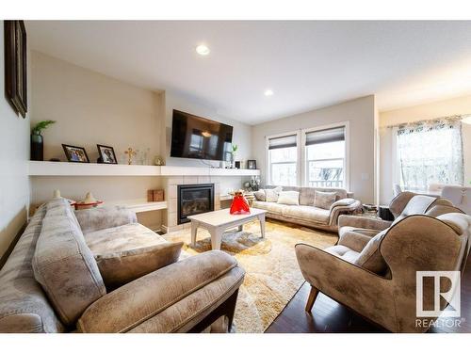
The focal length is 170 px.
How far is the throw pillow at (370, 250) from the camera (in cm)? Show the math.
Edge pixels: (381, 231), (381, 274)
True span ≈ 25.8 cm
Span in the image = 274 - 231 = 43 px
Distance from the camera = focal length * true span / span in the image = 170 * 25.8 / 43 = 102.0 cm
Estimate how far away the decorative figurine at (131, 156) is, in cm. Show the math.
Edge pixels: (130, 147), (130, 164)
True span ≈ 30.8 cm
Span in the image = 164 - 147 = 17 px
Distance from the camera = focal length * true span / span in the image = 170 * 30.8 / 17 = 308.0 cm
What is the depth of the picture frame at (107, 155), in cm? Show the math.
Edge pixels: (97, 159), (116, 159)
True span ≈ 29.7 cm
Span in the image = 116 - 97 = 19 px
Distance from the camera = focal length * true span / span in the image = 170 * 29.7 / 19 = 265.7 cm
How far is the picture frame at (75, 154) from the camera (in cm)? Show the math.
Edge pixels: (61, 144), (89, 162)
True span ≈ 46.5 cm
Span in the image = sqrt((89 - 61)^2 + (162 - 144)^2) = 33 px
Distance from the camera = focal length * true span / span in the image = 170 * 46.5 / 33 = 239.5 cm
